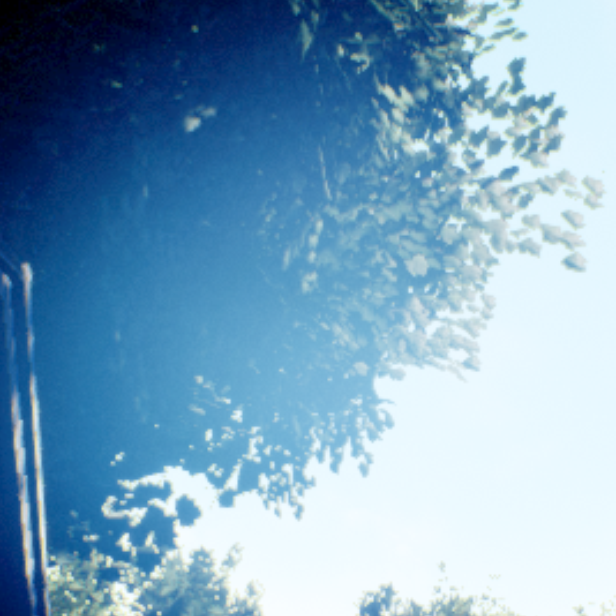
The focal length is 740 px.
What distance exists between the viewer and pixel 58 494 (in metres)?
19.9

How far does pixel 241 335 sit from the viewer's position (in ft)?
32.9

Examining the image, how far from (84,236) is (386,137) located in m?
5.50

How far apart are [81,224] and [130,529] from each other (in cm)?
945

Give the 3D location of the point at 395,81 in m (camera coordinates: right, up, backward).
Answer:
(1.37, 3.24, -11.24)

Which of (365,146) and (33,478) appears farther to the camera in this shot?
(365,146)

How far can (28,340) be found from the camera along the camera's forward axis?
5115mm

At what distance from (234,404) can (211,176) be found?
11493 mm

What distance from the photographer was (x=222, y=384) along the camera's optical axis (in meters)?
19.6

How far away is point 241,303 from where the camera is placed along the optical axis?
10.1 meters

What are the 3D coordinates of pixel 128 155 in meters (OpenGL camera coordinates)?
(-2.87, 2.44, -13.41)

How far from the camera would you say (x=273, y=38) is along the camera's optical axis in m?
9.16

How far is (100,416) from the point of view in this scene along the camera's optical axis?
15046 mm

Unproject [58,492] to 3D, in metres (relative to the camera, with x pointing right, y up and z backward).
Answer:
(-5.94, -4.62, -18.73)

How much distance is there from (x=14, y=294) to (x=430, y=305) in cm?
1295

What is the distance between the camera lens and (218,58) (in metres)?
8.90

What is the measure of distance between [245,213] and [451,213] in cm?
826

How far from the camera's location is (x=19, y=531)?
6.16 meters

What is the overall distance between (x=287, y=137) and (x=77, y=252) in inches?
163
